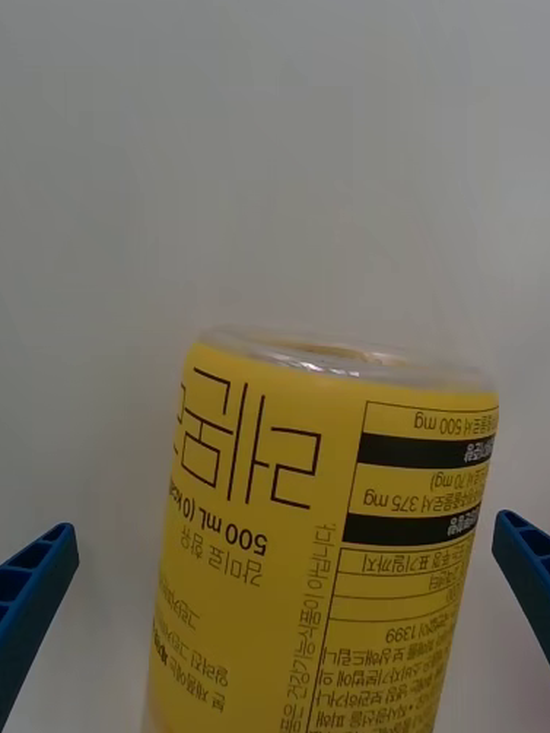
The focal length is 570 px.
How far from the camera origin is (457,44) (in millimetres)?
143

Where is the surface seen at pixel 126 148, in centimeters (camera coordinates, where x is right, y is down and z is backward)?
(-3.6, -5.2, -13.8)

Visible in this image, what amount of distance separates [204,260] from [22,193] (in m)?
0.046

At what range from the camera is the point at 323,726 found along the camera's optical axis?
9.5cm

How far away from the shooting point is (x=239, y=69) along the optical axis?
0.138 meters

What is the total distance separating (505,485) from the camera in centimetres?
16.3

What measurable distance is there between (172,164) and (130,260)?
0.026 meters

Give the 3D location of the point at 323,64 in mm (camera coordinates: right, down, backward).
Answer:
(12, -74, -140)

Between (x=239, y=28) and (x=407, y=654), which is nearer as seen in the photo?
(x=407, y=654)

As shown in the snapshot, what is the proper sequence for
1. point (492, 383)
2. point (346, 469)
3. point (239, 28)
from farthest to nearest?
point (492, 383)
point (239, 28)
point (346, 469)

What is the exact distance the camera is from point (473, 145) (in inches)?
5.80

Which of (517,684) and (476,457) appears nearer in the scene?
(476,457)

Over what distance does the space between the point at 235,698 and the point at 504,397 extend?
106 mm

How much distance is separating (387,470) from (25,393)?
97mm

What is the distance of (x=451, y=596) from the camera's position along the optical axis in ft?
0.336

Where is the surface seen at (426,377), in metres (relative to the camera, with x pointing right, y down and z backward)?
(0.041, 0.003, -0.153)

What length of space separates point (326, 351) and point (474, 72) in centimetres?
8.1

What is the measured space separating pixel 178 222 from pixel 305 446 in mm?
77

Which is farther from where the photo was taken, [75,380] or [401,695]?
[75,380]

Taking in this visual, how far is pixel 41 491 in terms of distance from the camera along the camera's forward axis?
148 mm

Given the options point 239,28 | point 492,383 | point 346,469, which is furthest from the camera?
point 492,383

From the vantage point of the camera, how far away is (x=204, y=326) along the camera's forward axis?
146 mm

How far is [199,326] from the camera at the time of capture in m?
0.146
